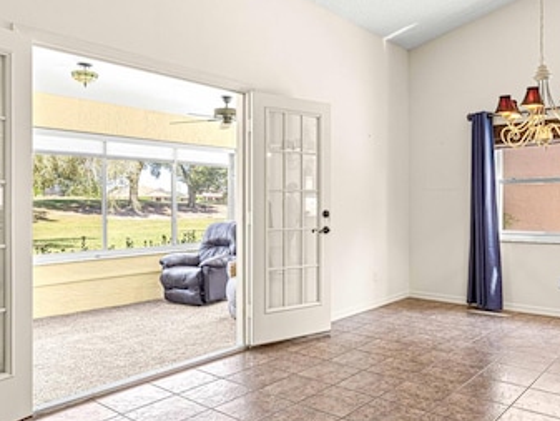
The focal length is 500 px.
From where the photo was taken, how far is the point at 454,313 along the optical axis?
5.31 metres

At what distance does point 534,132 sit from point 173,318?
421 cm

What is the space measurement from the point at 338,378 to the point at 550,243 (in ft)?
10.0

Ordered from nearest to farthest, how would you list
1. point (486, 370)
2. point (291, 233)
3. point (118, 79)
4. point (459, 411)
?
point (459, 411) < point (486, 370) < point (291, 233) < point (118, 79)

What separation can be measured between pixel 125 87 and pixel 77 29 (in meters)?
3.12

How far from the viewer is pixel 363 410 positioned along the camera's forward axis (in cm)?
300

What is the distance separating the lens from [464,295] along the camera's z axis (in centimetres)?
576

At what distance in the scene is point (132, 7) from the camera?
11.7ft

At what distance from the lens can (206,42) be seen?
13.2 feet

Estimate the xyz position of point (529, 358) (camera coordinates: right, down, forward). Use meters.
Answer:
(2.00, 1.19, 3.75)

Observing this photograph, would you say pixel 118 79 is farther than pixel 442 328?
Yes

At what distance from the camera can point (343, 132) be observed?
531 cm

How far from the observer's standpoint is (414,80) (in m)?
6.17

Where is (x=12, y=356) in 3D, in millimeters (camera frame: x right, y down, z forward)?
(-1440, 800, 3028)

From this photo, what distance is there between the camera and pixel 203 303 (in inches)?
252

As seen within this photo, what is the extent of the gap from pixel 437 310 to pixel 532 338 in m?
1.32

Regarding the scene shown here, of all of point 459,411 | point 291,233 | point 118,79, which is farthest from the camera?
point 118,79

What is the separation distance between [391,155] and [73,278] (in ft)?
13.4

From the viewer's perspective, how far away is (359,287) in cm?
555

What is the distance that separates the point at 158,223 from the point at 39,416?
461 cm

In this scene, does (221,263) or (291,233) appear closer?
(291,233)

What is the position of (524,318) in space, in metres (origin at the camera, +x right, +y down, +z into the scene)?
(2.60, 1.15, 4.98)

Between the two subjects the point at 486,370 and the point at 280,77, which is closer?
the point at 486,370
